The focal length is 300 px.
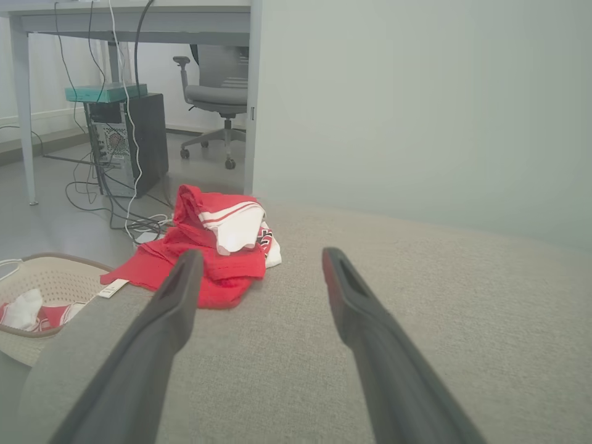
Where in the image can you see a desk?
(119, 12)

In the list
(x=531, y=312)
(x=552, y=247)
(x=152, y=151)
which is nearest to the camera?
(x=531, y=312)

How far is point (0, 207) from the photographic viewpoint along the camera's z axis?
1.332 meters

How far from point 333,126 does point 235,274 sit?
63.3 centimetres

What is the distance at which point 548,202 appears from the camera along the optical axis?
0.818m

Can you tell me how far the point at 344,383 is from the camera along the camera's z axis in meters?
0.256

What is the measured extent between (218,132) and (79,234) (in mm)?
1677

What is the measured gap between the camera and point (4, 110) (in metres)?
1.945

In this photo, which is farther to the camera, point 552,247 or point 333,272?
point 552,247

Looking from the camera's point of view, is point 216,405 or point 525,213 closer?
point 216,405

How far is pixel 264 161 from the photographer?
0.934 metres

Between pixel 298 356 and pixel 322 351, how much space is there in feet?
0.077

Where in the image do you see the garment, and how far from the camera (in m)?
(219, 246), 0.343 m

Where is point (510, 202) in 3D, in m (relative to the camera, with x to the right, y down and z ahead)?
(0.563, -0.050, 0.838)

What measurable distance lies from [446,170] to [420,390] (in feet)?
2.890

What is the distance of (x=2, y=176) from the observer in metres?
1.689

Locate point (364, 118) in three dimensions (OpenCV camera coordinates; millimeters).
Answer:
(178, -271, 829)

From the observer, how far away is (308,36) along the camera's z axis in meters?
0.777

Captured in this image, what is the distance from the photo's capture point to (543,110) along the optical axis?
0.742m
